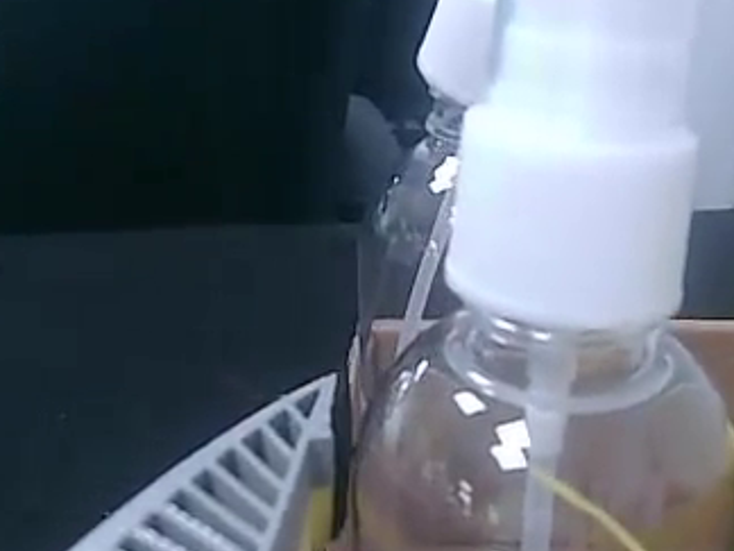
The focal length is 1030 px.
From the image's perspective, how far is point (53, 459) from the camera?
27.0cm

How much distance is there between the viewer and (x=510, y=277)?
9.9cm

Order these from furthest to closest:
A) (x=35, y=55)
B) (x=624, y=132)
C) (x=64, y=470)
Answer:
(x=35, y=55) > (x=64, y=470) > (x=624, y=132)

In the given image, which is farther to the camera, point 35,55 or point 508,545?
point 35,55

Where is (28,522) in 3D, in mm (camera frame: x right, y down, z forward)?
(-77, 56, 249)

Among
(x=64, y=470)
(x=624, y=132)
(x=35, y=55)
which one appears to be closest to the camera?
(x=624, y=132)

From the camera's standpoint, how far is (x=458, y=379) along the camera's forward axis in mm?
103

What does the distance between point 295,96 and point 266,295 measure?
0.772ft

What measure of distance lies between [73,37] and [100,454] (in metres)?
0.292

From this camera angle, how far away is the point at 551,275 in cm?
9.8

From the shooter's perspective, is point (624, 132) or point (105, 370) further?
point (105, 370)

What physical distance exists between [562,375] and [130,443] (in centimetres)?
19.6

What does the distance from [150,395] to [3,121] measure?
279mm

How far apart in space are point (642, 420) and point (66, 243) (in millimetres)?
307

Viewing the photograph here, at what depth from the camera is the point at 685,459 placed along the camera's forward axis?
104mm

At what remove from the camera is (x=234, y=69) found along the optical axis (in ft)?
1.771

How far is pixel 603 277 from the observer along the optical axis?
0.320ft

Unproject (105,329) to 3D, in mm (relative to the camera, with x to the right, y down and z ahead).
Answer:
(-80, 16, 326)

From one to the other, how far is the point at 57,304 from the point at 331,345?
9.0 cm

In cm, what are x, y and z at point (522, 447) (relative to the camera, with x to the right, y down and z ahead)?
(1.5, 1.7, 10.0)

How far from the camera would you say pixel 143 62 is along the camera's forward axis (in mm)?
524

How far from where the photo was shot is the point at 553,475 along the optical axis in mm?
100

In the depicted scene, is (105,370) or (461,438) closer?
(461,438)
